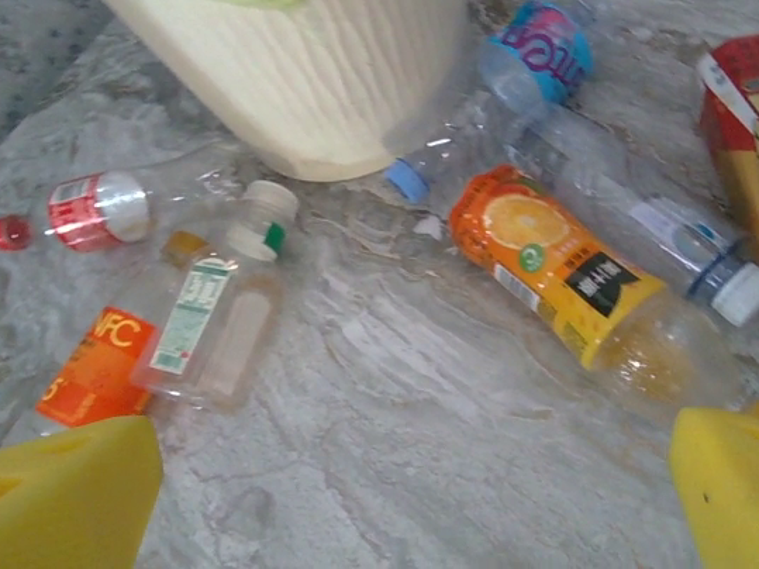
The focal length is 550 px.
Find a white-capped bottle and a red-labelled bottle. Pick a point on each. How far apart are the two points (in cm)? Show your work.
White-capped bottle: at (689, 245), depth ~ 29.9 cm
Red-labelled bottle: at (97, 206), depth ~ 42.8 cm
Difference in the image plane ~ 39.8 cm
Depth difference = 42.8 - 29.9 = 12.9 cm
Distance = sqrt(difference in the image plane**2 + depth difference**2) = sqrt(39.8**2 + 12.9**2) = 41.8 cm
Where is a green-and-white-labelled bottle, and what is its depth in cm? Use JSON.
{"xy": [217, 316], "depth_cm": 35.2}
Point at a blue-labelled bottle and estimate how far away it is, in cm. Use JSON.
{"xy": [541, 48], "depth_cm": 36.8}
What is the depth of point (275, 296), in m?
0.408
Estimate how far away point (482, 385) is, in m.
0.335
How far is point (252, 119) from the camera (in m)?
0.380
